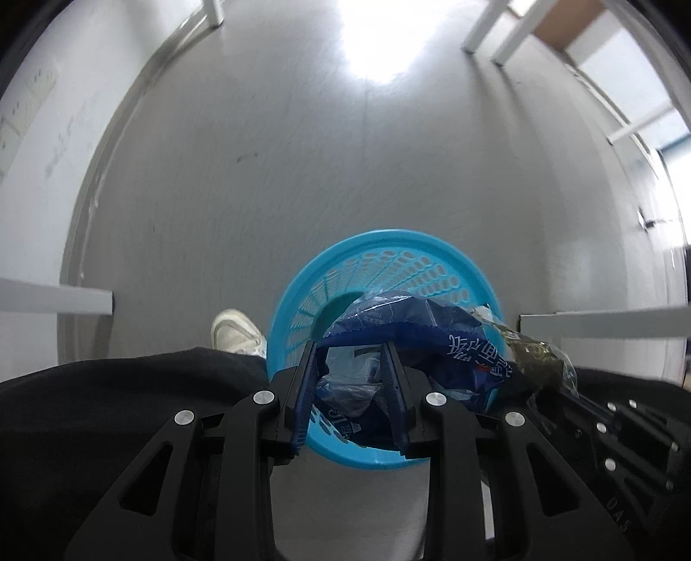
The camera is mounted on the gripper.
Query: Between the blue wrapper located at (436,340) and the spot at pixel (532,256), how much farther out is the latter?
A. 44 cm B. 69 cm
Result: A
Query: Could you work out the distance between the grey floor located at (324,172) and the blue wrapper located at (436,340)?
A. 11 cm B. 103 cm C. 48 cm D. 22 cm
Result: C
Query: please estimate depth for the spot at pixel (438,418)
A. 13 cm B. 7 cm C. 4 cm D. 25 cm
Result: B
